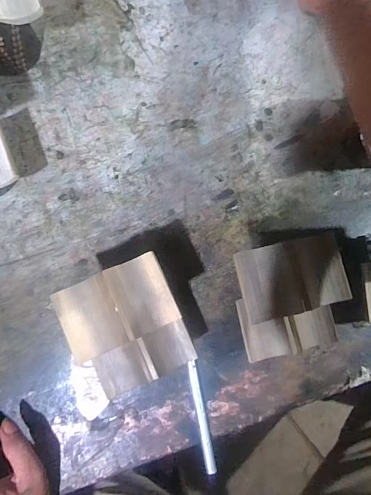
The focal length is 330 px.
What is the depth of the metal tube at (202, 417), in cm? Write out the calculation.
Edges: (191, 360), (212, 475)
True size ≈ 14.5 cm
Size in the image = √((212 − 191)² + (475 − 360)²) = 117 px
Distance = focal length × true size ÷ size in the image = 330 × 14.5 ÷ 117 = 40.9 cm
